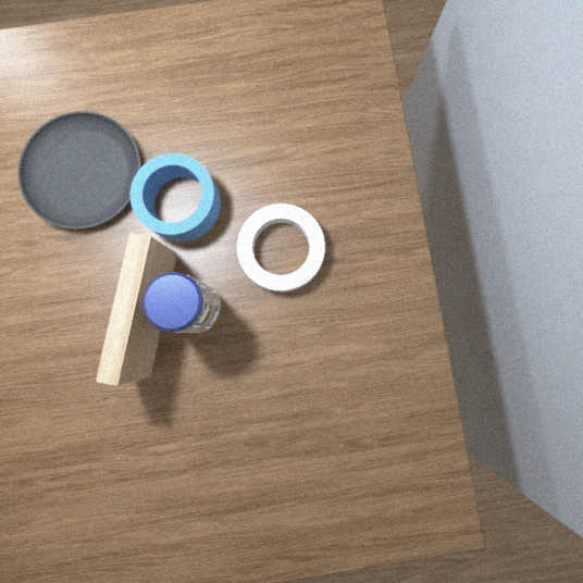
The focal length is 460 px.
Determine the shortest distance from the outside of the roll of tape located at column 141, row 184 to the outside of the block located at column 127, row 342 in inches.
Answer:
About 0.6 in
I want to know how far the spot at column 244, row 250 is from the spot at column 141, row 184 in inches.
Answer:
About 6.1 in
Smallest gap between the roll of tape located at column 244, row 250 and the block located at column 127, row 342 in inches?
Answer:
About 3.3 in
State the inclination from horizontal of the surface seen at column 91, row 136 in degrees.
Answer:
About 1°
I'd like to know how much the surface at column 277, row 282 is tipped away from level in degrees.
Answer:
About 0°
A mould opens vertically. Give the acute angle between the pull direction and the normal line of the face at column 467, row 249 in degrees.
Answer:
About 90°
